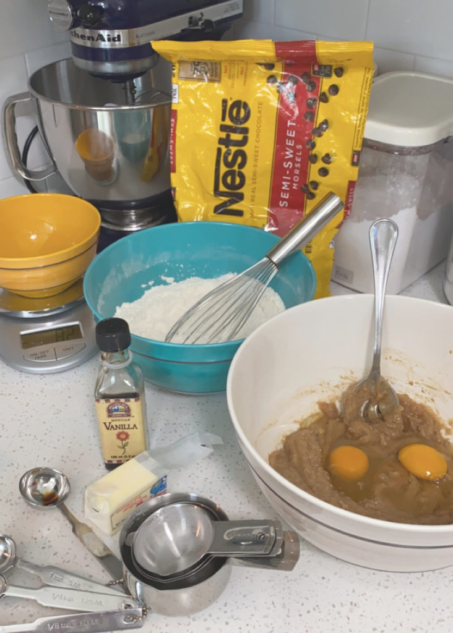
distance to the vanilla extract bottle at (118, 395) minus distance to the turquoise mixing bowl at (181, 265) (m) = -0.224
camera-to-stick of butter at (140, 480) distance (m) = 0.782
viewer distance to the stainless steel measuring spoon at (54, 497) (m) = 0.813
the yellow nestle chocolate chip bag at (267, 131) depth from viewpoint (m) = 0.962
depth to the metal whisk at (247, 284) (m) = 0.946
